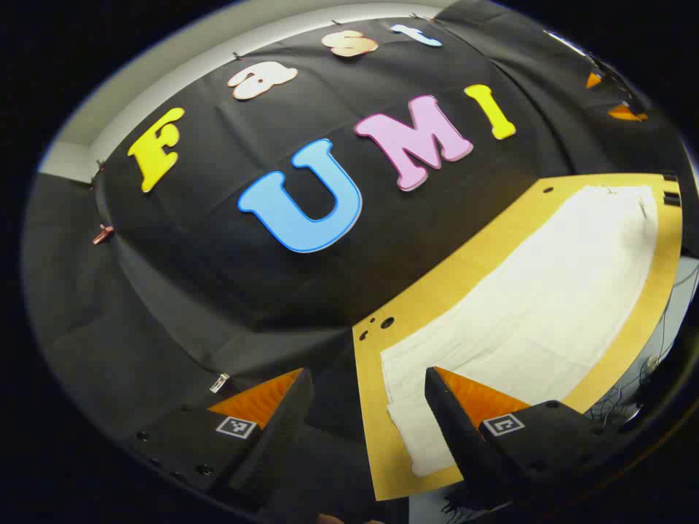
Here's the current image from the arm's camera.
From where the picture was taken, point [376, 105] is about 52.8 centimetres away.
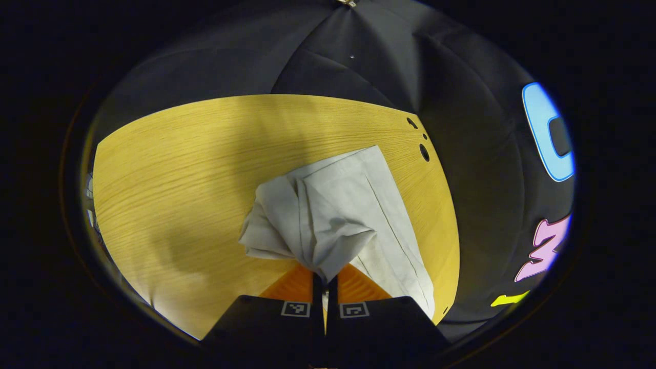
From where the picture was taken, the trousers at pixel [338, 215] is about 15.7 centimetres away.
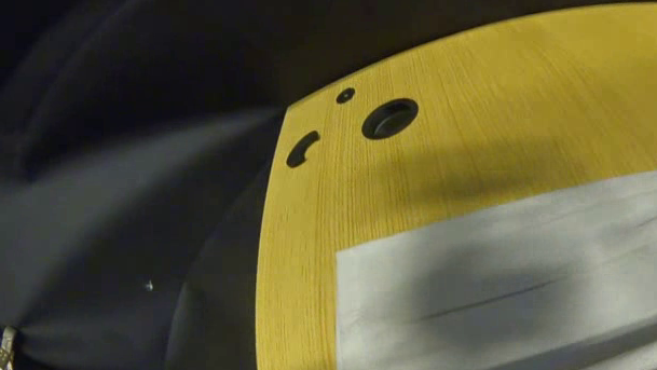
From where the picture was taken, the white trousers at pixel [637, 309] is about 10.4 centimetres away.
